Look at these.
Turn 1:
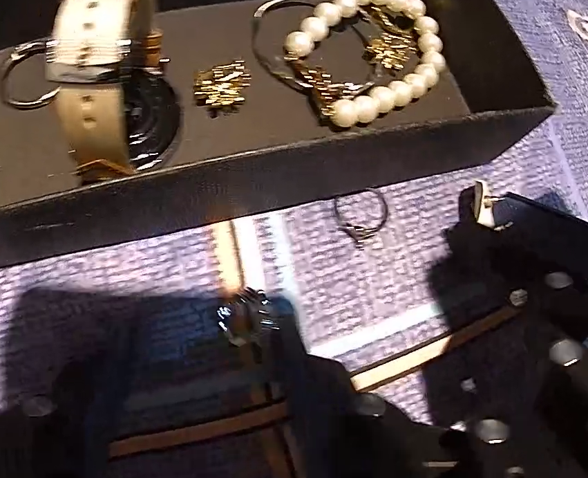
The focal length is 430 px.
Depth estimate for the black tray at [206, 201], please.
11 cm
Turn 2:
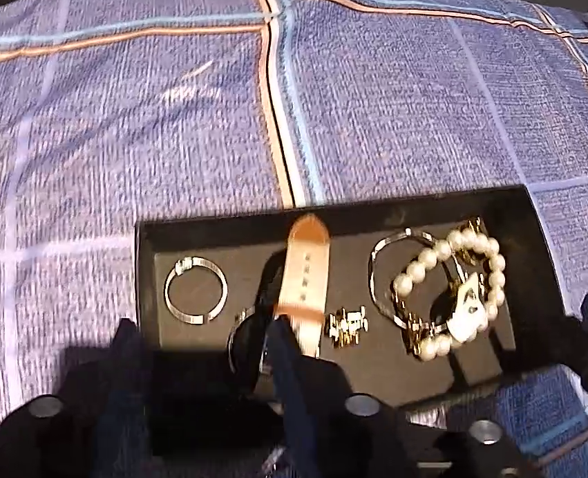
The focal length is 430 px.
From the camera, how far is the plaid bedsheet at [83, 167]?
20 cm
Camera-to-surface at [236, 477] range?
17 cm
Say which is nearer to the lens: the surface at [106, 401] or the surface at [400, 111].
the surface at [106, 401]
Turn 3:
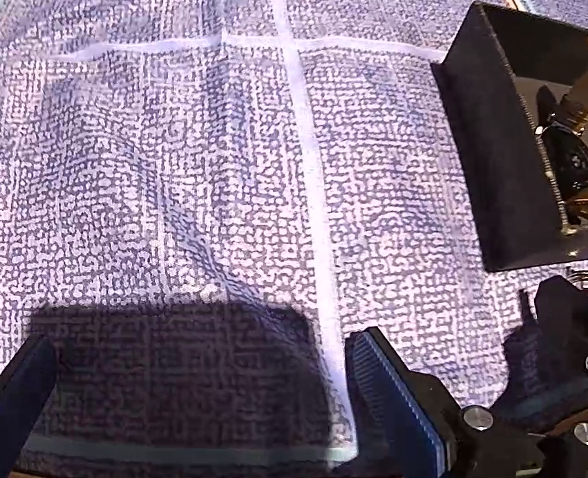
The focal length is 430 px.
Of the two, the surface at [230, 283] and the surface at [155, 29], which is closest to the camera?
the surface at [230, 283]
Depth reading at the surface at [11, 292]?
11 cm
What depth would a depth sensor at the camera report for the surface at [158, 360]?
11 cm
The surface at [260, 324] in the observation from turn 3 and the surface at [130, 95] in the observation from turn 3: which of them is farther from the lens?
the surface at [130, 95] in the observation from turn 3
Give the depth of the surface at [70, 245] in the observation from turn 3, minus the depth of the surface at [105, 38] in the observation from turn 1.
4 cm
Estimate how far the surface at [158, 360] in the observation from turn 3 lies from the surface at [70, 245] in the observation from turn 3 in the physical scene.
5 cm
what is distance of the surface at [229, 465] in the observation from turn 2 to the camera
17 cm
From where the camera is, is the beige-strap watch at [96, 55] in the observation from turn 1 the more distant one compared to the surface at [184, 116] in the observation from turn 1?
no
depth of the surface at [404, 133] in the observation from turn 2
25 cm
